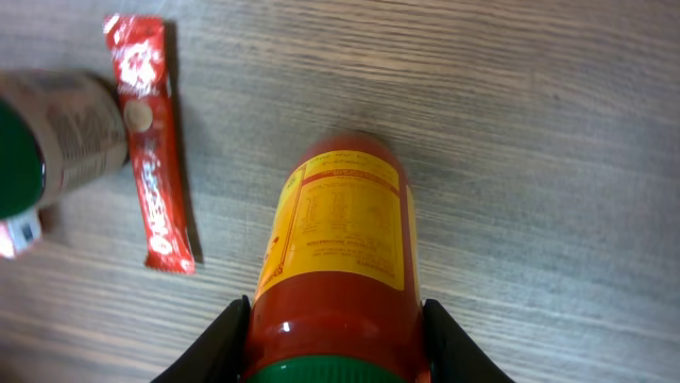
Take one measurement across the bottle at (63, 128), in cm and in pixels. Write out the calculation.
Real size ≈ 6.4 cm
Opposite edges: (63, 71), (63, 193)
Size in pixels = 193 - 71 = 122 px
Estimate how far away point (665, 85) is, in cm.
16.2
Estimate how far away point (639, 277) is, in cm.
19.8
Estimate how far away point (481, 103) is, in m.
0.175
